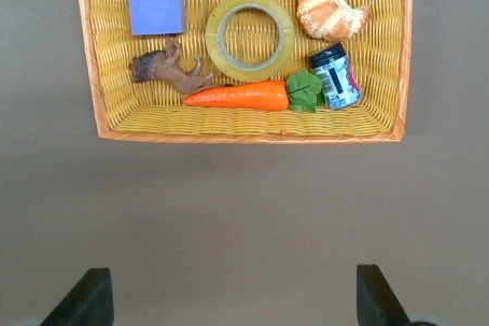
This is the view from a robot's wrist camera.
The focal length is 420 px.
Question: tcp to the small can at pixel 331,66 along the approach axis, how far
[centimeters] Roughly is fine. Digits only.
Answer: 38

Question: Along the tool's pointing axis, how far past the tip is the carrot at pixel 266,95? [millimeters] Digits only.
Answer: 394

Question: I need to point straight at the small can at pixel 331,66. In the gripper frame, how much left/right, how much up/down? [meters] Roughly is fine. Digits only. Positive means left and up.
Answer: (-0.10, 0.09)

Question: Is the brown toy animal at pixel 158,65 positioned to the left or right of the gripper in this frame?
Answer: left

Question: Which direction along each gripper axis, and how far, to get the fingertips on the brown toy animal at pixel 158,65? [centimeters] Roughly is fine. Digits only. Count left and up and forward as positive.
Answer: (12, 9, 40)

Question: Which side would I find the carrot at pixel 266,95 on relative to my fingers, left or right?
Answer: right

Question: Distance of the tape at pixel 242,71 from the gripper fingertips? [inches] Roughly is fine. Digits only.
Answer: 16

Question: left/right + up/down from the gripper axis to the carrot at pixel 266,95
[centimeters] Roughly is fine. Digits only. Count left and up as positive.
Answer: (-2, 5)

